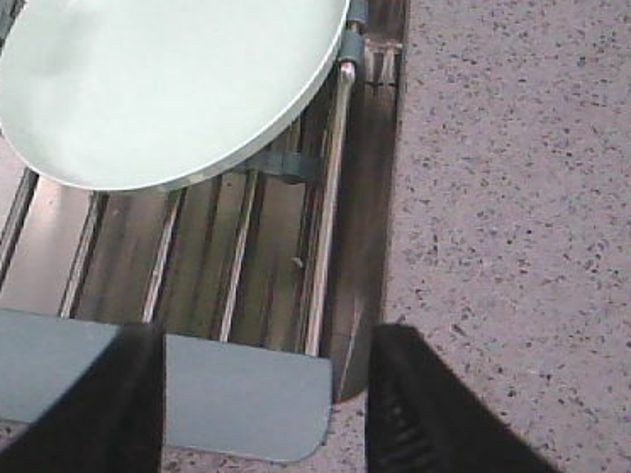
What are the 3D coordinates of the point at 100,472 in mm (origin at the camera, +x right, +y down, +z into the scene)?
(-23, 25, 90)

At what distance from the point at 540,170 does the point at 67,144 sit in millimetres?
215

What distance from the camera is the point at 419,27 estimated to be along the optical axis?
0.363m

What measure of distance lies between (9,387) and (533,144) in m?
0.218

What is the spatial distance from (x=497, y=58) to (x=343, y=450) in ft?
0.589

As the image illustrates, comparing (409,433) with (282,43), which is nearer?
(409,433)

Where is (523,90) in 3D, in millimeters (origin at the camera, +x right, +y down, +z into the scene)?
(87, -62, 350)

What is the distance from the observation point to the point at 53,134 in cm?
39.1

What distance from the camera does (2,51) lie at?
400 mm

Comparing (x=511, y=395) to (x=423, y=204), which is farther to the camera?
(x=423, y=204)

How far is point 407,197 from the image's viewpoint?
32.5cm

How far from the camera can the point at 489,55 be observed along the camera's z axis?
358 millimetres

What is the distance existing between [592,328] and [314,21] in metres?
0.179

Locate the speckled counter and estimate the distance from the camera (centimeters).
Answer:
(613, 134), 34.2 centimeters

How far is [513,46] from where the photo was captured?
14.20 inches

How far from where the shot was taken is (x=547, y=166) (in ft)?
1.094

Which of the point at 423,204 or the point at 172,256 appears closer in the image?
the point at 423,204

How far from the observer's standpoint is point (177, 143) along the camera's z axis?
0.376 meters
